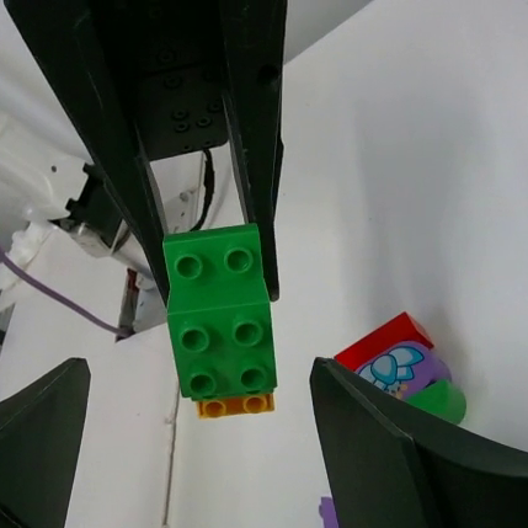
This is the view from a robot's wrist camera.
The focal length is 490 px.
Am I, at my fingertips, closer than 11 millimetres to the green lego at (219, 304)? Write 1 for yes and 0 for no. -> 0
